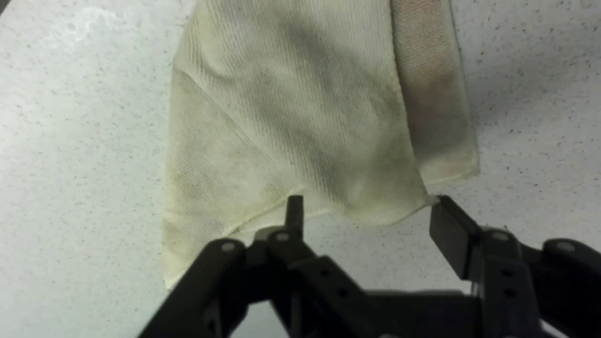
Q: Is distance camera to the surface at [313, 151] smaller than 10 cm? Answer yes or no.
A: no
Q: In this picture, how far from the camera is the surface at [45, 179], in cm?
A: 27
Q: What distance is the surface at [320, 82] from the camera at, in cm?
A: 20
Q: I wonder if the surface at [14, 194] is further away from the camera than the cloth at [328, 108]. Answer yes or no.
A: yes
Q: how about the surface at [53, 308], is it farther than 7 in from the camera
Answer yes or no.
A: yes
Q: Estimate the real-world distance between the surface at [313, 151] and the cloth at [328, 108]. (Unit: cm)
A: 3
